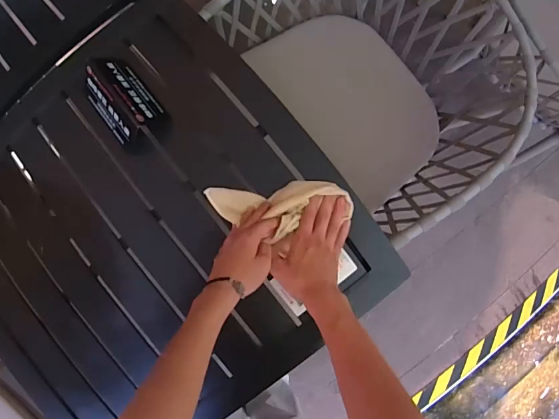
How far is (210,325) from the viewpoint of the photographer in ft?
1.424

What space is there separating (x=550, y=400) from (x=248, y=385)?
1.761m

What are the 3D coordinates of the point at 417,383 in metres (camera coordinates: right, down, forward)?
(0.519, 0.617, 1.343)

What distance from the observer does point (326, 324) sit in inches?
18.55

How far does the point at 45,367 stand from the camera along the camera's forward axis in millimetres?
579

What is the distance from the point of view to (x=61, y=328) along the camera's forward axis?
1.908 ft

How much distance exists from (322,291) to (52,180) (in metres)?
0.468

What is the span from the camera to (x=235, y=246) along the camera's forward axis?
0.502 metres

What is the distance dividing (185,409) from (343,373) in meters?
0.184

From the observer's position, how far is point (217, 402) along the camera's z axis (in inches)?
23.32

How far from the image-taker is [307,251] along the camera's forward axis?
54.7cm

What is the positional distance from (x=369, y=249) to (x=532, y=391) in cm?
160.0

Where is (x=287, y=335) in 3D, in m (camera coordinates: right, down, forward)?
(0.014, 0.202, 0.638)

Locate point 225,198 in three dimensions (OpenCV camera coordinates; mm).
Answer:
(-81, -17, 615)

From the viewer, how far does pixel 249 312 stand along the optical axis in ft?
2.068

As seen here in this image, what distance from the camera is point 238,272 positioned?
0.482m
